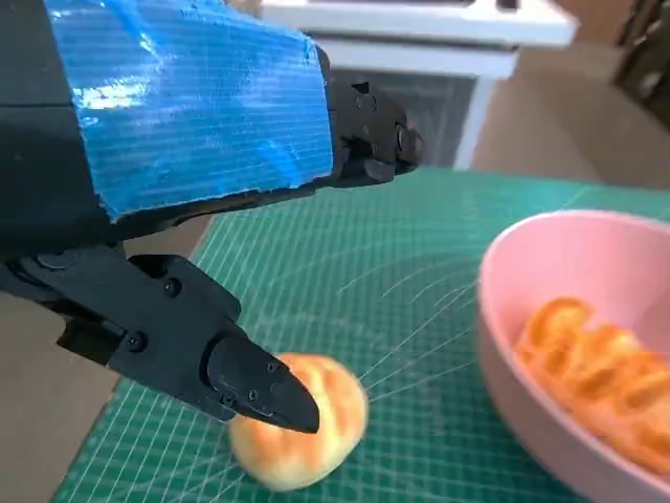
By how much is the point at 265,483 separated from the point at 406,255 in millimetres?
228

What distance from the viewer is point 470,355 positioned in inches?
11.67

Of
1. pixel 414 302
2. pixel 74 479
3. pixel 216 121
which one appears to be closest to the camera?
pixel 216 121

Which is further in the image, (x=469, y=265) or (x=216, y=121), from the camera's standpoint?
(x=469, y=265)

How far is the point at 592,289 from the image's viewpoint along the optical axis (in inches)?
12.04

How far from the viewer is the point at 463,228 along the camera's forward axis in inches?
16.03

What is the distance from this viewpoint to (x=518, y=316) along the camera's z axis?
0.283m

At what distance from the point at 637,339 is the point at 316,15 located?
81.7 cm

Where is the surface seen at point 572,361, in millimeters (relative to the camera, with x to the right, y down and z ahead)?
(145, 65, 247)

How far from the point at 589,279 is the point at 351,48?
0.771m

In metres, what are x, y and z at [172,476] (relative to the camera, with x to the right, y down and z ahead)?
(-0.090, 0.124, 0.228)

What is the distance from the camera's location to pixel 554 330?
10.24 inches

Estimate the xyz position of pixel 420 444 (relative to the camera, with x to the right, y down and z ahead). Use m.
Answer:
(0.052, 0.115, 0.247)

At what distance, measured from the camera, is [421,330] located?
0.312 m

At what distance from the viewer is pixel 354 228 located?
0.399m

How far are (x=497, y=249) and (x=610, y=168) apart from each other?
6.541 feet

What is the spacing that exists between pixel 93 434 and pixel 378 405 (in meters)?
0.174

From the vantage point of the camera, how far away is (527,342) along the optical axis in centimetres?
26.6

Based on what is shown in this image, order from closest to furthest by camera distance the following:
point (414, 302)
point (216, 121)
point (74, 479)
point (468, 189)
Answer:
point (216, 121) < point (74, 479) < point (414, 302) < point (468, 189)

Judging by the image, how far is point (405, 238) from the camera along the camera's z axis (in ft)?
1.287

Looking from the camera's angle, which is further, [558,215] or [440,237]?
[440,237]

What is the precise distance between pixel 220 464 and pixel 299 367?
7.4 centimetres

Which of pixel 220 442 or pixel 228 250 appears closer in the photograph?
pixel 220 442
